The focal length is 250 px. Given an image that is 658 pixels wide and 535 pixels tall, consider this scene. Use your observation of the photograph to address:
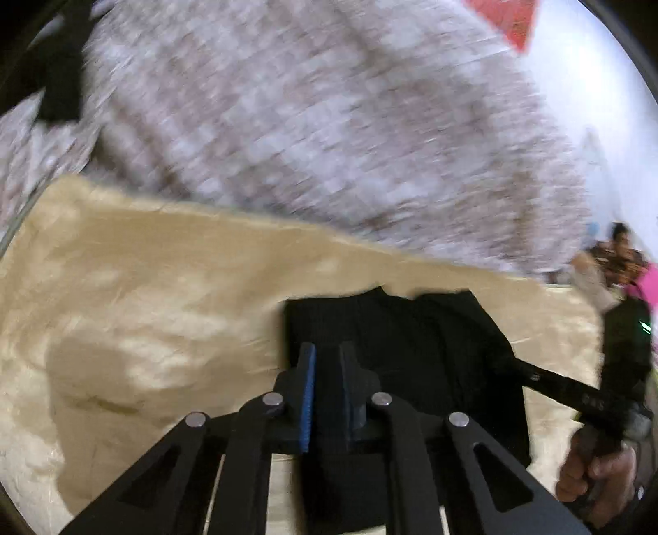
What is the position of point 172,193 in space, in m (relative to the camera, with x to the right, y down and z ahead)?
(-0.207, -0.121, 0.282)

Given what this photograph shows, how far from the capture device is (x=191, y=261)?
22.4cm

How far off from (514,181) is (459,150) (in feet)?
0.544

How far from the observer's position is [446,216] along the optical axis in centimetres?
42.0

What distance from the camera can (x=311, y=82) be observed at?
26.3 centimetres

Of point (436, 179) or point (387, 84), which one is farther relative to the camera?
point (436, 179)

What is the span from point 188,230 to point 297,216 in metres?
0.153

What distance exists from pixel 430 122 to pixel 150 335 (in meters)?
0.434

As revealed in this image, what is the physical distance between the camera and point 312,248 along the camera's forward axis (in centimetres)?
30.1

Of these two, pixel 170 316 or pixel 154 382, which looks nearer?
pixel 154 382

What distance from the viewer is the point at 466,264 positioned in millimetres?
428

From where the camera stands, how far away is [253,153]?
0.944 feet

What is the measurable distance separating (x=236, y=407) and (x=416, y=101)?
1.400 ft

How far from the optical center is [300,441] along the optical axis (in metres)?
0.060

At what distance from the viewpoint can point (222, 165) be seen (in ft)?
0.934

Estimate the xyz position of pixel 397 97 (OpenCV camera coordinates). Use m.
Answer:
(0.105, -0.269, 0.285)

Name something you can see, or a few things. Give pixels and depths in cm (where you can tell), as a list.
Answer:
- black pants (411, 337)
- tan sheet (144, 288): 17.8 cm
- person (616, 251)

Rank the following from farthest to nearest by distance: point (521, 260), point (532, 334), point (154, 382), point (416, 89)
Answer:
point (521, 260)
point (532, 334)
point (416, 89)
point (154, 382)
